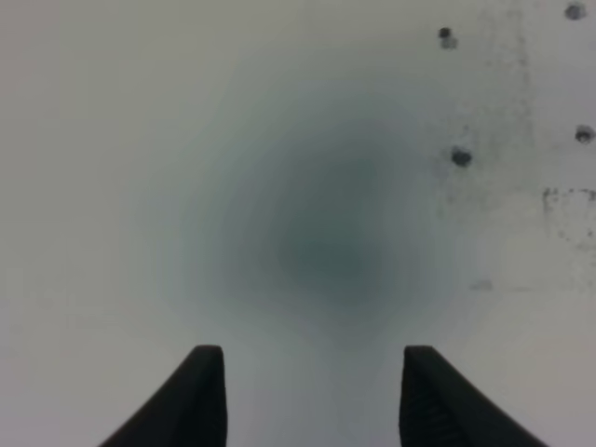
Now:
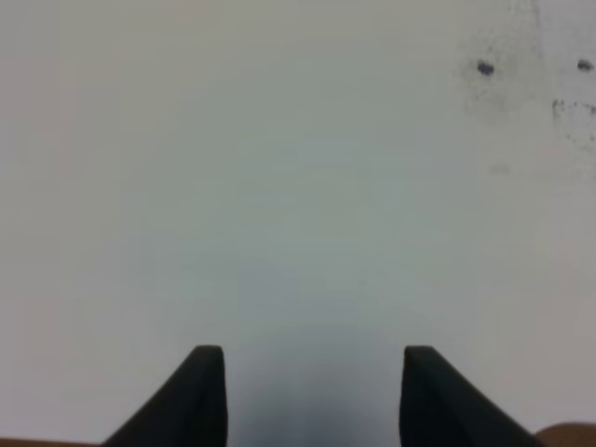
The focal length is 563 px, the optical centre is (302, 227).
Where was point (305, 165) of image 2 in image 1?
[272, 312]
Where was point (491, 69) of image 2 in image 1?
[468, 158]
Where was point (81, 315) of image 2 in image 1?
out of view
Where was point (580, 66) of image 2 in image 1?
[579, 136]
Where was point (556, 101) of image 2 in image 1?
[548, 189]
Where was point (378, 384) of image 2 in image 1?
out of view
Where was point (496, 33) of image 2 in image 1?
[475, 106]
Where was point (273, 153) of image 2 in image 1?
[236, 303]
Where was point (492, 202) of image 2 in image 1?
[474, 329]
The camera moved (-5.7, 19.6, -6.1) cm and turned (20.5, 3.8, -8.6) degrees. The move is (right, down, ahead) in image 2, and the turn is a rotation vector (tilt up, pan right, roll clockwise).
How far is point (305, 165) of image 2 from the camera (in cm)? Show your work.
Match in image 1: (272, 312)
Lens distortion: small
Without the rotation = (272, 312) rotated by (-20.5, -3.8, 8.6) degrees = (197, 531)
Disparity in y = 531 - 165 = 366 px
Pixels from centre = 531 - 227 = 304 px
Depth = (focal length * move down - pixels from centre * move ahead) / disparity = (563 * 19.6 - 304 * (-6.1)) / 366 = (11034.8 - (-1854.4)) / 366 = 12889.2 / 366 = 35.2 cm
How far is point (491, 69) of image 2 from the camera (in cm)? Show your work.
Match in image 1: (468, 158)
Lens distortion: small
Without the rotation = (468, 158) rotated by (-20.5, -3.8, 8.6) degrees = (425, 385)
Disparity in y = 385 - 69 = 316 px
Pixels from centre = 385 - 227 = 158 px
Depth = (focal length * move down - pixels from centre * move ahead) / disparity = (563 * 19.6 - 158 * (-6.1)) / 316 = (11034.8 - (-963.8)) / 316 = 11998.6 / 316 = 38.0 cm
